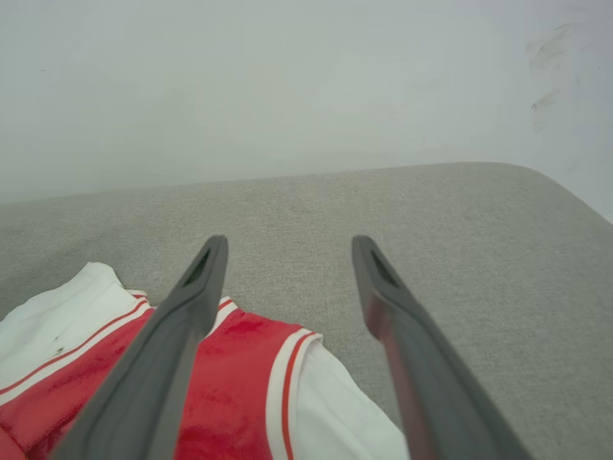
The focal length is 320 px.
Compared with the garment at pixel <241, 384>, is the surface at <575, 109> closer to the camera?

Nope.

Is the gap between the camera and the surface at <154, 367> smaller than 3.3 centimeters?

Nope.

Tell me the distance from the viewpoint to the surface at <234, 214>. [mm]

That's 363 millimeters.

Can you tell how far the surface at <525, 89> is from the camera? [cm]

Approximately 54.9 centimeters.

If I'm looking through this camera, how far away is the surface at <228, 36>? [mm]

The surface at <228, 36> sits about 465 millimeters away.

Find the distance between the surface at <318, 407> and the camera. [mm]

Its depth is about 169 millimeters.

